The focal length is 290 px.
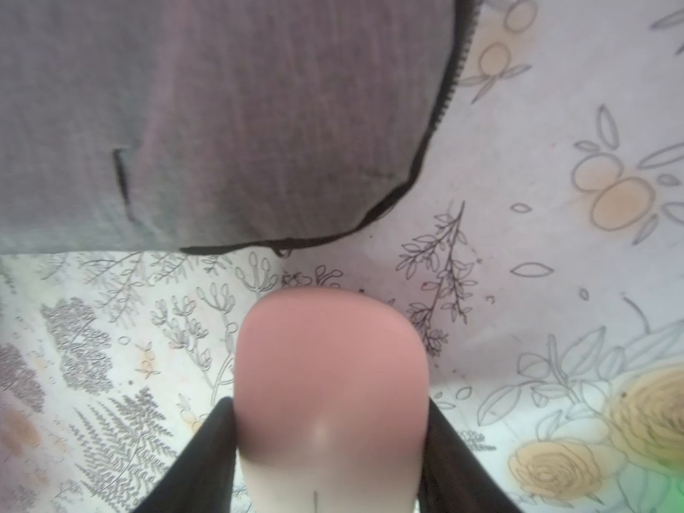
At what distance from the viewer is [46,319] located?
0.16 m

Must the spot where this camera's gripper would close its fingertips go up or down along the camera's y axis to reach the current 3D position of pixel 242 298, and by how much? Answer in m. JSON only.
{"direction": "up", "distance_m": 0.034}

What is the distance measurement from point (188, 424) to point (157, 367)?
3.5 cm

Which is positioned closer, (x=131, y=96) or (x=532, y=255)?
(x=131, y=96)

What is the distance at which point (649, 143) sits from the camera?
7.2cm

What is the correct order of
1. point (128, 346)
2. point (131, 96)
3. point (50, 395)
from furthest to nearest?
point (50, 395) > point (128, 346) > point (131, 96)

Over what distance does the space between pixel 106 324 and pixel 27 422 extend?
0.15 meters

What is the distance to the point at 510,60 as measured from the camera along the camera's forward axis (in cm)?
7.3

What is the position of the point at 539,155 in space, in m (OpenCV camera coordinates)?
(0.051, -0.024, 0.078)

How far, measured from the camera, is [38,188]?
0.07m

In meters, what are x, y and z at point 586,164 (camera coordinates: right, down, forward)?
(0.061, -0.022, 0.076)

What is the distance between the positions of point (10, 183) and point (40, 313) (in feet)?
0.42

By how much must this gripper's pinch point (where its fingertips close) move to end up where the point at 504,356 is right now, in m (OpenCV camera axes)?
(0.059, -0.019, 0.004)

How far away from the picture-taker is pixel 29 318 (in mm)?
160

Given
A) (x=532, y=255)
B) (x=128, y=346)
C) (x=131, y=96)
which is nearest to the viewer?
(x=131, y=96)

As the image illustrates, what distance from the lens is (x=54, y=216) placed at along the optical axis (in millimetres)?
74

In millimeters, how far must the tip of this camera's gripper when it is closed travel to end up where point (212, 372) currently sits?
70

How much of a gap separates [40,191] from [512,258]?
133mm

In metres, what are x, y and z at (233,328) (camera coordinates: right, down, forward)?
(-0.048, 0.029, 0.124)

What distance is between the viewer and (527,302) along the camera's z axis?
92mm

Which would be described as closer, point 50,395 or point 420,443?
point 420,443

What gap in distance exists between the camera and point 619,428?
0.319ft

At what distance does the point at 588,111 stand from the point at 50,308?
24.5 cm

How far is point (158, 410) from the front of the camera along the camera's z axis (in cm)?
15.6

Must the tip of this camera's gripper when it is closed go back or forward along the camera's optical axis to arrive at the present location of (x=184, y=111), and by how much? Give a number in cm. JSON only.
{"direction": "back", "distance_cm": 3.9}

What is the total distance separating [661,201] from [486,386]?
0.07 metres

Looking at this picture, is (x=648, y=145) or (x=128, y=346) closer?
(x=648, y=145)
